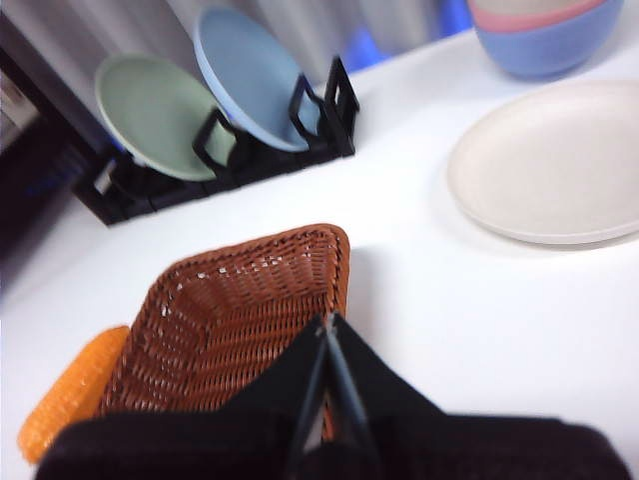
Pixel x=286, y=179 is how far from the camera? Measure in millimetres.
587 millimetres
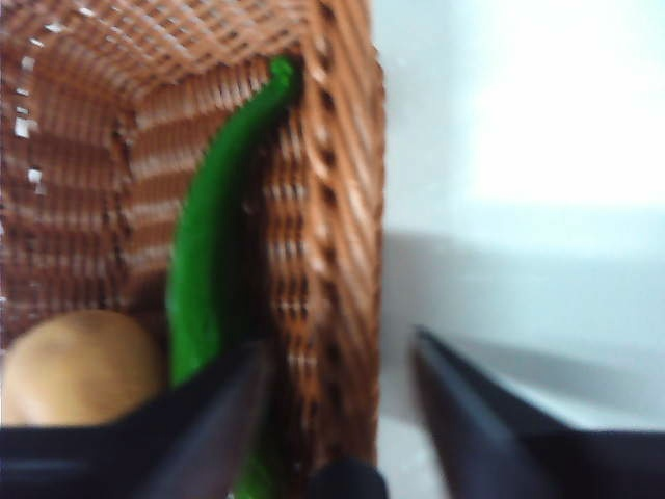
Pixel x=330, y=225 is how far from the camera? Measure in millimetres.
111 millimetres
